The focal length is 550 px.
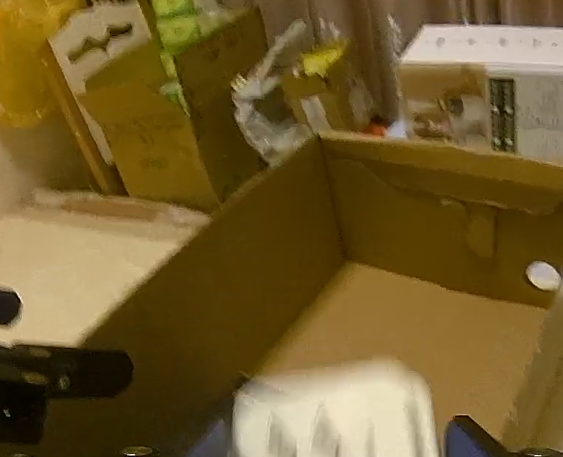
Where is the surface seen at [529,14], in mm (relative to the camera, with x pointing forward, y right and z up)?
(1265, 626, 580)

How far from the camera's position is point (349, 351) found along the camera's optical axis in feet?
1.31

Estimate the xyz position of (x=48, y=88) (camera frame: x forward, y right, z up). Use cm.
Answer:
(131.9, -60.8, 37.3)

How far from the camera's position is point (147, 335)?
1.031 feet

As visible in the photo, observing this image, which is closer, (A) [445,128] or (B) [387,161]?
(B) [387,161]

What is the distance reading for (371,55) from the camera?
5.320ft

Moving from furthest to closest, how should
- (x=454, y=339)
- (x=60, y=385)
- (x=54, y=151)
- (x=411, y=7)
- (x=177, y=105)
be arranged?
(x=54, y=151) → (x=411, y=7) → (x=177, y=105) → (x=454, y=339) → (x=60, y=385)

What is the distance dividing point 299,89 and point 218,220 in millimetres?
790

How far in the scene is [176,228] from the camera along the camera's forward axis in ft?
3.83

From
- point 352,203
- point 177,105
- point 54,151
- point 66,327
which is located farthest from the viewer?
point 54,151

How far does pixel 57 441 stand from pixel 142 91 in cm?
93.0

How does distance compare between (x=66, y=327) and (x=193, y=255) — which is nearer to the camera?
(x=193, y=255)

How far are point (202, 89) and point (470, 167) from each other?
0.87 m

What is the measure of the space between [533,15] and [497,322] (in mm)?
1195

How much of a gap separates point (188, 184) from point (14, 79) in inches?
22.88

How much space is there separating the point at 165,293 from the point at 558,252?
0.26 meters

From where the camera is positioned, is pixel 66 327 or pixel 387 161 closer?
pixel 387 161

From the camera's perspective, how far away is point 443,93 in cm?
50.2

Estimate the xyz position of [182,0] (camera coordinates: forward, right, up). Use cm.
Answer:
(129.2, -25.4, 57.5)

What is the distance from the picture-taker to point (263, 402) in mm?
131

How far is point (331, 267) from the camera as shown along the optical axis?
0.47m

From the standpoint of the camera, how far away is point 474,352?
14.42 inches

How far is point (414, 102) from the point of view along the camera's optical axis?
52.1 centimetres
